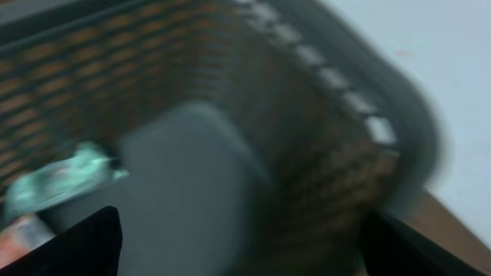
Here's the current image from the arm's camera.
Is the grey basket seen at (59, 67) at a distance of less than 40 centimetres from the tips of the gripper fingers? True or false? true
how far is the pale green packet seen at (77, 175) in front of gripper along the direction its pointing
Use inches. The pale green packet seen at (77, 175) is 9.1 inches ahead.
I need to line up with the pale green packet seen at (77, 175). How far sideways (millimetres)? Estimate: 191 millimetres left.
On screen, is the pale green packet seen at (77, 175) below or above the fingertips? In the photo, the pale green packet seen at (77, 175) is above the fingertips.
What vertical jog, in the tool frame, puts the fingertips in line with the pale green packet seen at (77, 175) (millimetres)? In gripper coordinates, the vertical correction needed to align with the pale green packet seen at (77, 175) is 159 millimetres down.
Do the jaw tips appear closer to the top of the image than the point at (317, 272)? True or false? True.
